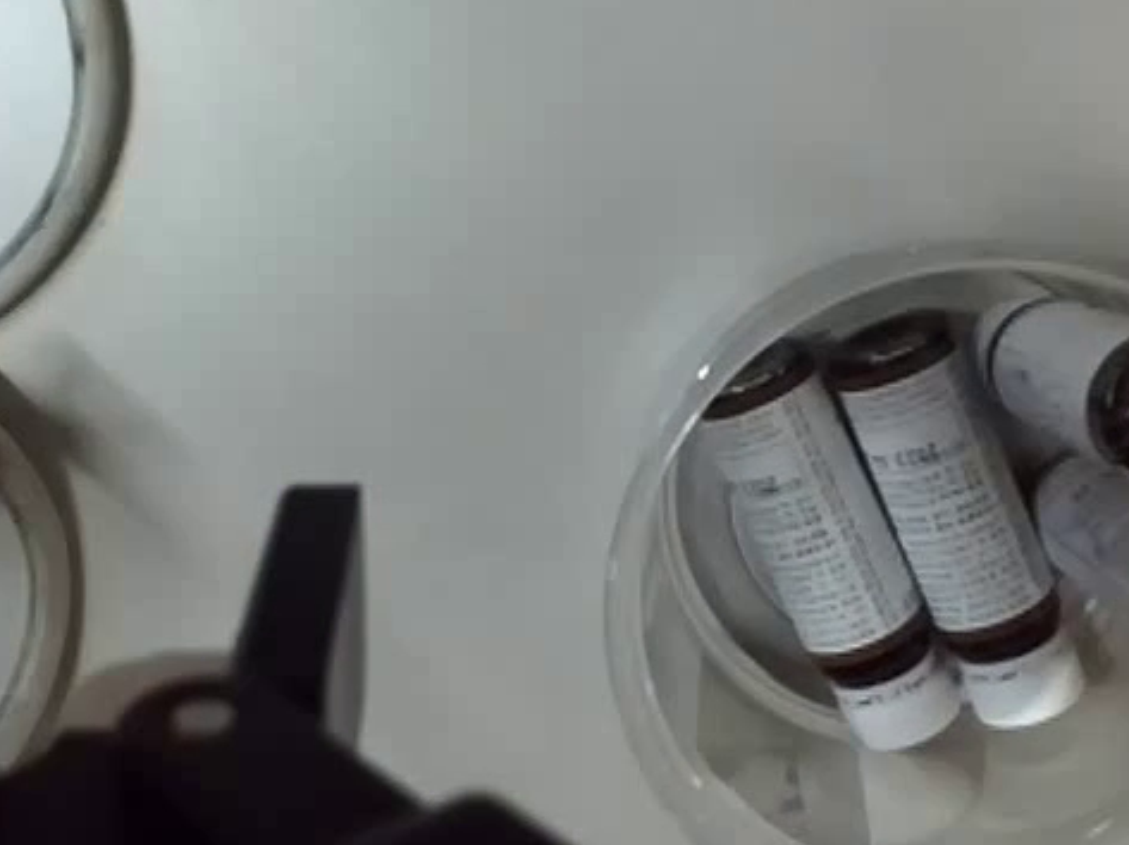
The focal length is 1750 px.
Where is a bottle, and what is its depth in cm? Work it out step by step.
Location: (893, 371)
Opposite edges: (876, 326), (1048, 717)
Size in pixels = sqrt((1048 - 876)^2 + (717 - 326)^2) = 427 px
True size: about 8.3 cm
Distance from the camera = focal length * true size / size in pixels = 1750 * 8.3 / 427 = 34.0 cm
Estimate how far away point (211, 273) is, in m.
0.347
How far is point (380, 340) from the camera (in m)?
0.348
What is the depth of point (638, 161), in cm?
33.9
